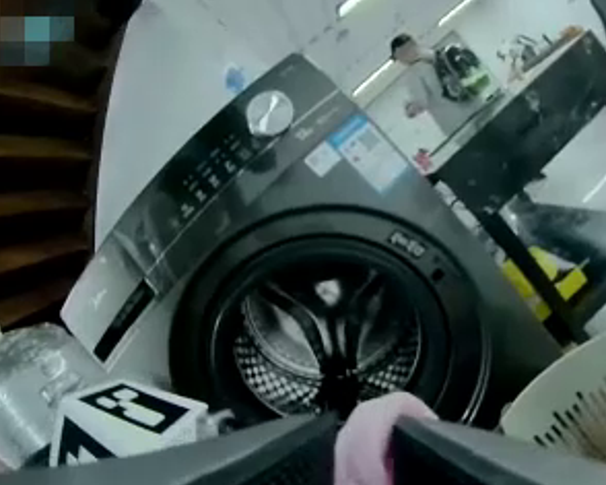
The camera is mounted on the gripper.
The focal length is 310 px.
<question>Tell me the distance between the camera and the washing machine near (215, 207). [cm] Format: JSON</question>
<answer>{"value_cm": 42.6}</answer>
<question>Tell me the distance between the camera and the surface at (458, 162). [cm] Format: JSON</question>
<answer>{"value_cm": 53.3}</answer>
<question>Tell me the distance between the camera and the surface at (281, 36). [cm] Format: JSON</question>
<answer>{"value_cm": 308.2}</answer>
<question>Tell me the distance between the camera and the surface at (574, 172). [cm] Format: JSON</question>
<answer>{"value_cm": 176.8}</answer>
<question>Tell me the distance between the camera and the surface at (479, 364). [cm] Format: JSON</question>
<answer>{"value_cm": 41.9}</answer>
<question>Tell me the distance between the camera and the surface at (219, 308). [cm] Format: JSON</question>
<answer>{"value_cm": 44.6}</answer>
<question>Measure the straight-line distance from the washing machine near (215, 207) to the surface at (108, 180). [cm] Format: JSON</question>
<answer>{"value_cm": 171.3}</answer>
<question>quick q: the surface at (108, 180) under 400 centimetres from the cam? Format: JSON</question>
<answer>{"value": true}</answer>
